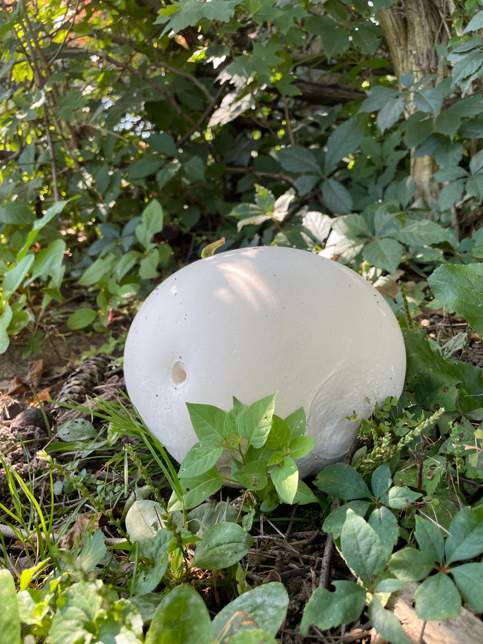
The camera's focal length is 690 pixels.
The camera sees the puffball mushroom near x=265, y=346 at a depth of 61cm.
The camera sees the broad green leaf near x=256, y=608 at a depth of 50cm.
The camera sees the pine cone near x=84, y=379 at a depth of 87cm.
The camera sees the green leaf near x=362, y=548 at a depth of 51cm.
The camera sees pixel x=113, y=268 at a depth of 101cm.
